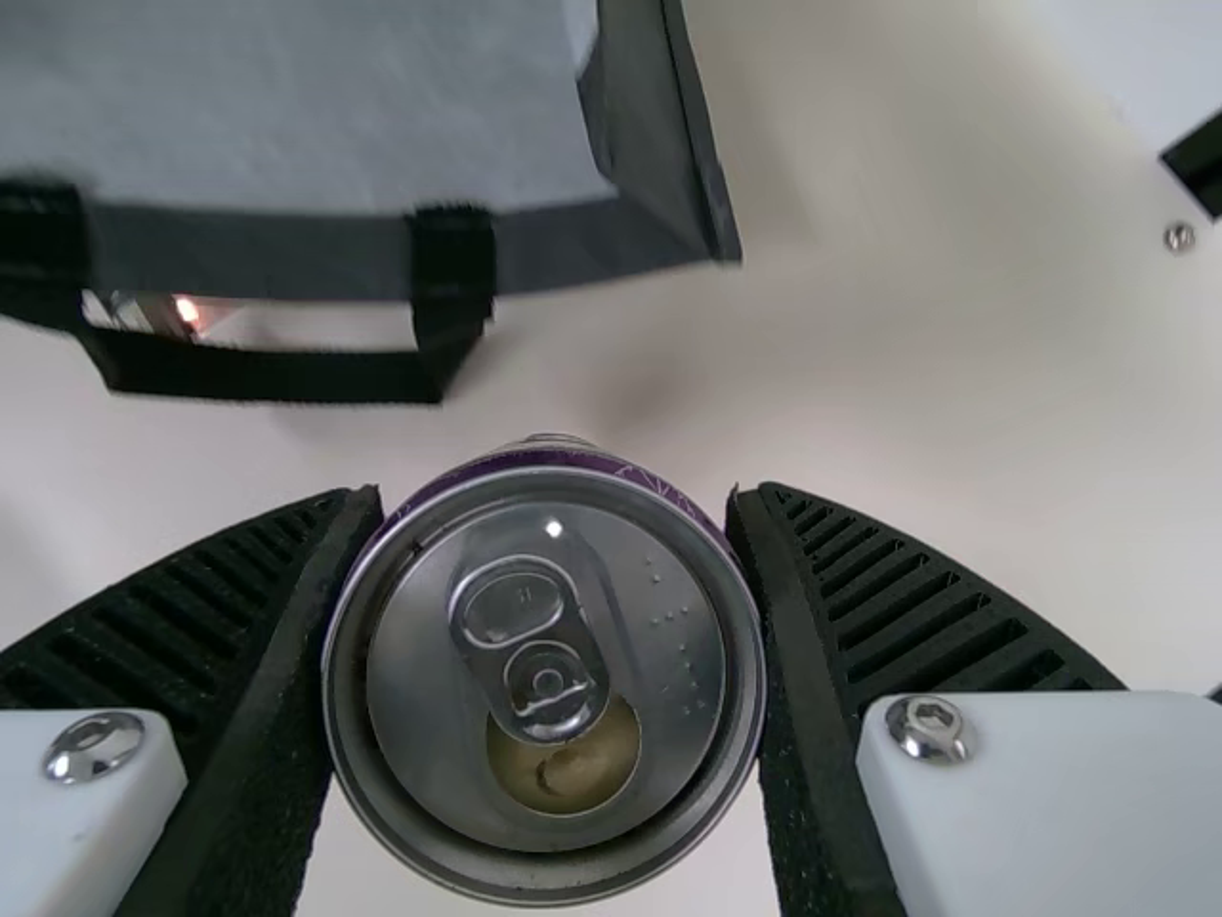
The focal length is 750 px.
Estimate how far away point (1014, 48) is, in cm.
35.3
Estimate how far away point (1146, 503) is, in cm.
32.7
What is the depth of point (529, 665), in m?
0.089
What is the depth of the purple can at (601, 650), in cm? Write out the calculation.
Physical size ~ 5.5 cm
Opposite edges: (336, 773), (745, 584)
Apparent size = sqrt((745 - 336)**2 + (773 - 584)**2) = 451 px
Depth = focal length * physical size / apparent size = 750 * 5.5 / 451 = 9.1 cm
